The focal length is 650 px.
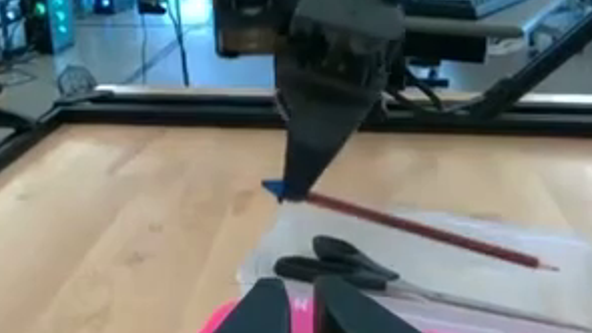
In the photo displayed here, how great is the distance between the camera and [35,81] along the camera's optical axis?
13.237 feet

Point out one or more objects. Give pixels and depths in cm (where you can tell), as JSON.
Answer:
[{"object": "brown pencil", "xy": [420, 231], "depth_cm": 50.0}, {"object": "clear tray", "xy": [566, 289]}]

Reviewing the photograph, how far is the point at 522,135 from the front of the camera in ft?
2.502

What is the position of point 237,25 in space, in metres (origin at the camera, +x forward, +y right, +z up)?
(0.396, -0.036, 0.086)

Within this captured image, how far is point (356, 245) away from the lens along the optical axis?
500mm

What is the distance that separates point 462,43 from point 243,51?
703 millimetres

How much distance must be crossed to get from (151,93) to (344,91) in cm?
56.2

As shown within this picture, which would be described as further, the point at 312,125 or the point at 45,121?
the point at 45,121

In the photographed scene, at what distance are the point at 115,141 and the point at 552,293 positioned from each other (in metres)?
0.504

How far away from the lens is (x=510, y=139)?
754 mm

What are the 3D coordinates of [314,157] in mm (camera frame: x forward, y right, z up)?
(398, 10, 5)

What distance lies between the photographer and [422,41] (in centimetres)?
104.5

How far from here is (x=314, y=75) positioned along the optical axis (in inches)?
14.40

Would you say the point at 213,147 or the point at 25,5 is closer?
the point at 213,147

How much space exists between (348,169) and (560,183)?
200mm

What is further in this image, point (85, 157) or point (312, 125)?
point (85, 157)

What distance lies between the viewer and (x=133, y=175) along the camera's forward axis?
660mm

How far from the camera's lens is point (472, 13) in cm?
104.2
